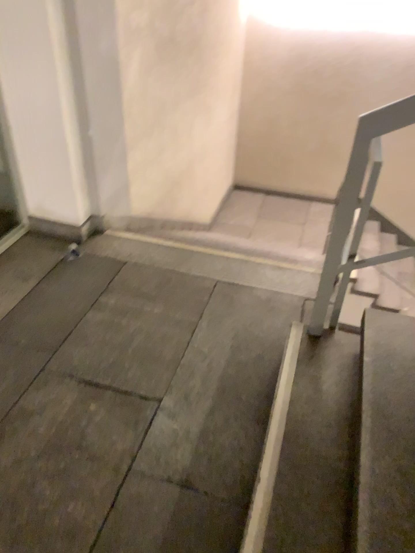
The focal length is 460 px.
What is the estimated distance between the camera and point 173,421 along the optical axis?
1.80 m

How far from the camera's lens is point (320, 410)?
1.68m

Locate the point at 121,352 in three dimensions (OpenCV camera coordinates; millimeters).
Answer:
(-394, 376, 2098)

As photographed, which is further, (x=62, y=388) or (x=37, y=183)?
(x=37, y=183)

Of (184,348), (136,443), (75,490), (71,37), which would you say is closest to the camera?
(75,490)

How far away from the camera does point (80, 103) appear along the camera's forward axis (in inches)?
99.7

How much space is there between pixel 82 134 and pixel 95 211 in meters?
0.51

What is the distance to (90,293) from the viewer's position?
244 cm

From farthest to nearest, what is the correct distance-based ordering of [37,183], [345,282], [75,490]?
[37,183]
[345,282]
[75,490]

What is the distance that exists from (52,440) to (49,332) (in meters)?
0.61

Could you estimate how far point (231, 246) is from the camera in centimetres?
292

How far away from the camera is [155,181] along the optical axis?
160 inches

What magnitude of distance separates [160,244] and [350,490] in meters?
1.81

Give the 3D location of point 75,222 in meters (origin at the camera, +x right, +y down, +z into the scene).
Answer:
(-0.81, -0.30, 2.80)

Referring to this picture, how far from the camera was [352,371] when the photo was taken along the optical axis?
1839 millimetres

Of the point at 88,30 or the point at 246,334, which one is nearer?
the point at 246,334

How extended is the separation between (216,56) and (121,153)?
257 cm

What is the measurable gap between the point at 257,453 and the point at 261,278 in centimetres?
107

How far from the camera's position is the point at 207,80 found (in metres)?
4.75

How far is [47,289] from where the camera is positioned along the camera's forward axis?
2451mm

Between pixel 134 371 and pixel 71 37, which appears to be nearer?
pixel 134 371

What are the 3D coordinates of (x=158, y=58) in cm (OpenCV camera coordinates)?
(-37, -159, 342)

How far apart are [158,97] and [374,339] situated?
275cm
